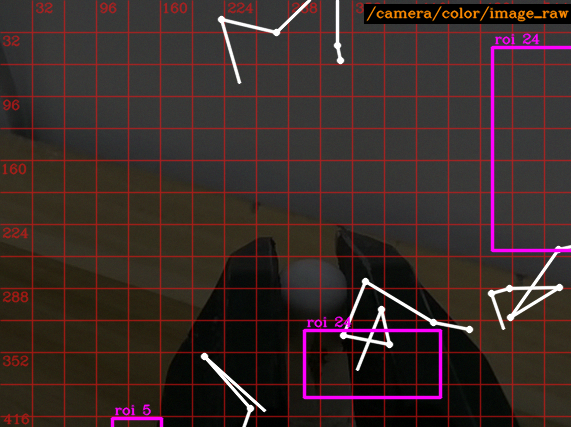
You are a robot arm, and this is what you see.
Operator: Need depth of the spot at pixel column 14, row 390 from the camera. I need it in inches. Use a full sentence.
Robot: In this image, the depth of the spot at pixel column 14, row 390 is roughly 6.3in.
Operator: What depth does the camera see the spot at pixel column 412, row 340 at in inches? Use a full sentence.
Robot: The camera sees the spot at pixel column 412, row 340 at a depth of 2.6in.
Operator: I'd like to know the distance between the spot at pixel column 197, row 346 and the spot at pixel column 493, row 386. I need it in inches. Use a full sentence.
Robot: The spot at pixel column 197, row 346 and the spot at pixel column 493, row 386 sit about 1.5in from each other.
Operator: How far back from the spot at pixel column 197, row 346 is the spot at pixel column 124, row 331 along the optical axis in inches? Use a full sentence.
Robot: Relative to the spot at pixel column 197, row 346, the spot at pixel column 124, row 331 is further back by 4.4in.
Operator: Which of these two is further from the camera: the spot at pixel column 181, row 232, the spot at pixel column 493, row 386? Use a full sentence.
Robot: Out of the spot at pixel column 181, row 232 and the spot at pixel column 493, row 386, the one further from the camera is the spot at pixel column 181, row 232.
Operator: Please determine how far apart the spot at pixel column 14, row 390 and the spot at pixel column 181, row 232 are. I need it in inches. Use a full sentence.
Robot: The distance of the spot at pixel column 14, row 390 from the spot at pixel column 181, row 232 is about 3.7in.
